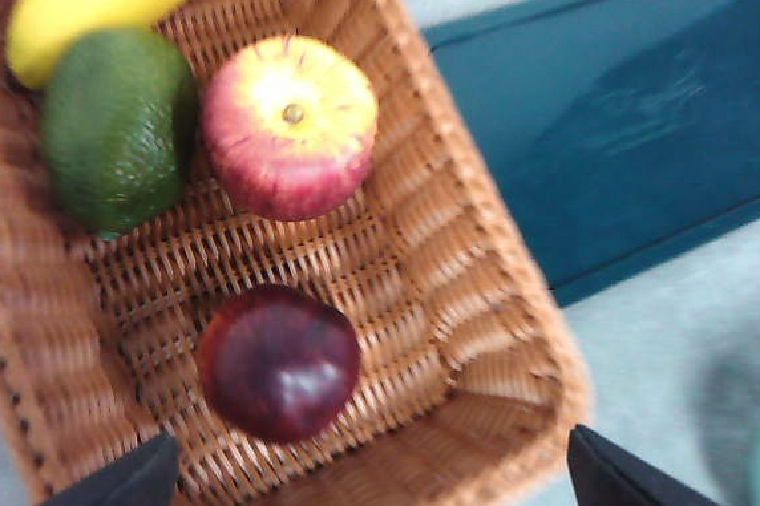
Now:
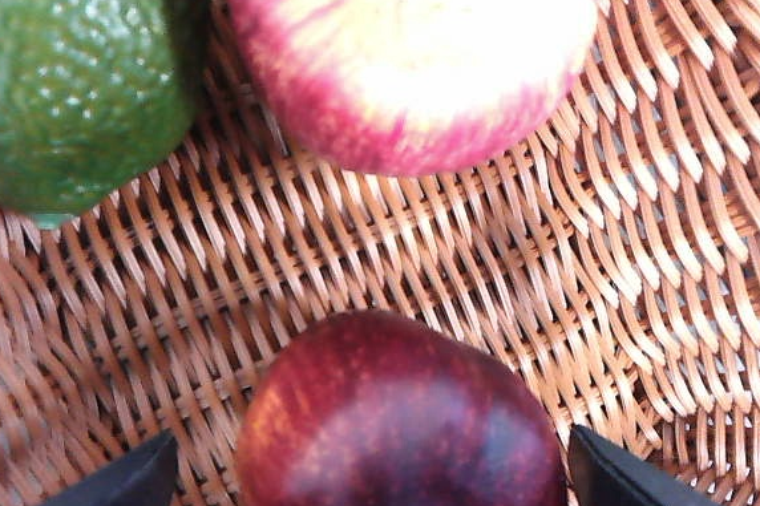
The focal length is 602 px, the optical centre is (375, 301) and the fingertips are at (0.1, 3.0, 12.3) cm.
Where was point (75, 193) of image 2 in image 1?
[124, 221]
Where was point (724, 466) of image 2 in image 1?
[484, 390]
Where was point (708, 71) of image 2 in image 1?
[438, 172]
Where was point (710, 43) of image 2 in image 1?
[437, 160]
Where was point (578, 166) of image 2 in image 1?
[394, 223]
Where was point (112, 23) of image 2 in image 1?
[151, 144]
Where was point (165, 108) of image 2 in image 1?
[170, 182]
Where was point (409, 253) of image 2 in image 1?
[302, 270]
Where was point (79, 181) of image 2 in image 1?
[127, 215]
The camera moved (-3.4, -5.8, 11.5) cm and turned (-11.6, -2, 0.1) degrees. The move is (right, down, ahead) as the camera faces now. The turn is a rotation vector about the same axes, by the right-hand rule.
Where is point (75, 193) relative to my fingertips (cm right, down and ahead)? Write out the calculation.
In image 1: (124, 221)
Lens distortion: small
Corrected for the turn = (124, 221) rotated by (11.6, 2, -0.1) degrees = (137, 94)
Disparity in y = 94 - 193 = -99 px
Pixels from centre = 94 - 301 = -207 px
Depth = (focal length * move down - pixels from centre * move ahead) / disparity = (602 * (-5.8) - (-207) * 11.5) / (-99) = (-3491.6 - (-2380.5)) / (-99) = -1111.1 / (-99) = 11.2 cm
Right of the camera = (x - centre x) * depth / focal length = (75 - 375) * 11.2 / 602 = -5.6 cm
Down from the camera = (y - centre y) * depth / focal length = (193 - 301) * 11.2 / 602 = -2.0 cm
From the fingertips = (right, down, depth) - fingertips = (-5.6, -2.0, 11.2) - (0.1, 3.0, 12.3) = (-5.7, -5.0, -1.1) cm
Between the fingers? no
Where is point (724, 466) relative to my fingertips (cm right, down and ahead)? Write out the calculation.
In image 1: (484, 390)
Lens distortion: small
Corrected for the turn = (484, 390) rotated by (11.6, 2, -0.1) degrees = (505, 267)
Disparity in x = 505 - 724 = -219 px
Pixels from centre = 505 - 375 = 130 px
Depth = (focal length * move right - pixels from centre * move ahead) / disparity = (602 * (-3.4) - 130 * 11.5) / (-219) = (-2046.8 - 1495) / (-219) = -3541.8 / (-219) = 16.2 cm
Right of the camera = (x - centre x) * depth / focal length = (724 - 375) * 16.2 / 602 = 9.4 cm
Down from the camera = (y - centre y) * depth / focal length = (466 - 301) * 16.2 / 602 = 4.4 cm
From the fingertips = (right, down, depth) - fingertips = (9.4, 4.4, 16.2) - (0.1, 3.0, 12.3) = (9.3, 1.4, 3.9) cm
Between the fingers? no
